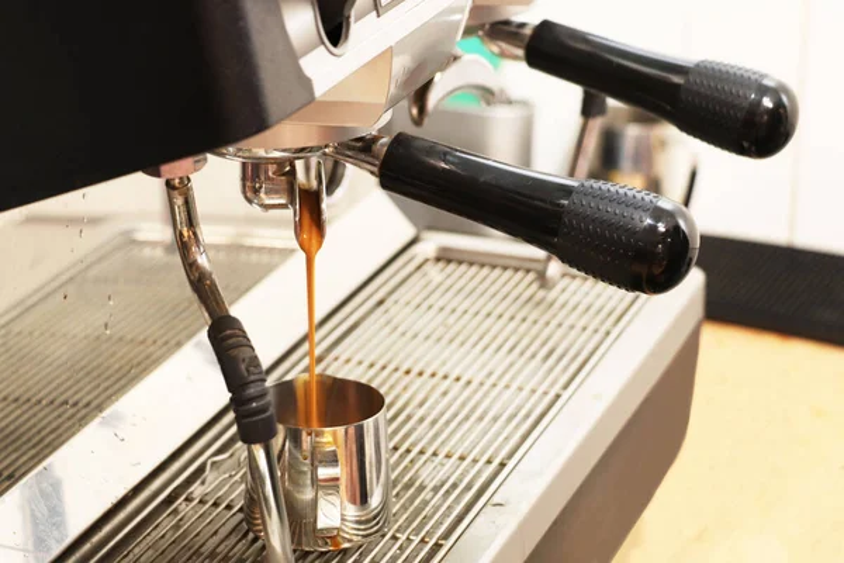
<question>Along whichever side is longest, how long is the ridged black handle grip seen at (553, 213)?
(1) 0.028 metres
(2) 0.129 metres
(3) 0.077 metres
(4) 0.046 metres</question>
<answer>2</answer>
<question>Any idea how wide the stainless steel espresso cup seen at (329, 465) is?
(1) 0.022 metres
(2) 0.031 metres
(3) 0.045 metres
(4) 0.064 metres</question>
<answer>4</answer>
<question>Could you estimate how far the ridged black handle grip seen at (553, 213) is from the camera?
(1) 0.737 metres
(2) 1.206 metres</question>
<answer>1</answer>
